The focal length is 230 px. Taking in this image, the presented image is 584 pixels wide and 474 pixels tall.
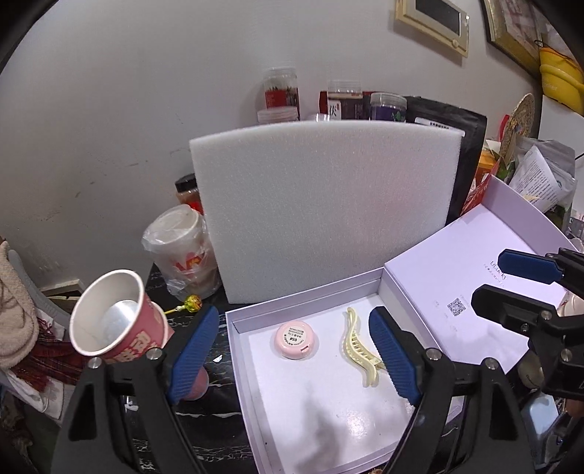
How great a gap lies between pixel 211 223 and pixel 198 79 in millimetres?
285

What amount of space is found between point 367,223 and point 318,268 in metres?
0.092

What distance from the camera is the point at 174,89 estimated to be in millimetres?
316

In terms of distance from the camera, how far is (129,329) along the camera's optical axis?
116 millimetres

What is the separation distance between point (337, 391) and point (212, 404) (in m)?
0.156

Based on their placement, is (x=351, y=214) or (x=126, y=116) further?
(x=126, y=116)

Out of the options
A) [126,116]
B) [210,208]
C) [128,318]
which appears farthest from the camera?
[126,116]

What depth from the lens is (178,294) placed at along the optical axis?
13.01 inches

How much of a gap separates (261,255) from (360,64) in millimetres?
412

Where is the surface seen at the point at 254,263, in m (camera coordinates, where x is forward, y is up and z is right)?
(0.302, -0.035, -0.051)

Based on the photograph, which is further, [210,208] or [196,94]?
[196,94]

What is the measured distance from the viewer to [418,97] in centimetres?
26.5

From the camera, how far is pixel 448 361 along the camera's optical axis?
0.197 feet

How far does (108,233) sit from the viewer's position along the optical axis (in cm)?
45.6

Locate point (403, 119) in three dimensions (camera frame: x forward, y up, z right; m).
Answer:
(0.277, 0.177, 0.166)

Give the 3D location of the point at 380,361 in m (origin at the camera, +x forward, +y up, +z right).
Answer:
(0.226, -0.147, 0.105)

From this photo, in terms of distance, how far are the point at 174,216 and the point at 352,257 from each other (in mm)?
259

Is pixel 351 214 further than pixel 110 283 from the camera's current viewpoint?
Yes

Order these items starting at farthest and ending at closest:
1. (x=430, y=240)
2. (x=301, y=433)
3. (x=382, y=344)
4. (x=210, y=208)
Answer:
1. (x=430, y=240)
2. (x=210, y=208)
3. (x=301, y=433)
4. (x=382, y=344)

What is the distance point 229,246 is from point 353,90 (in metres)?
0.303

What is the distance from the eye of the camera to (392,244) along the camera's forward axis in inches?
11.68

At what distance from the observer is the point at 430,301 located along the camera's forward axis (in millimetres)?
231

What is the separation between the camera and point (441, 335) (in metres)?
0.197
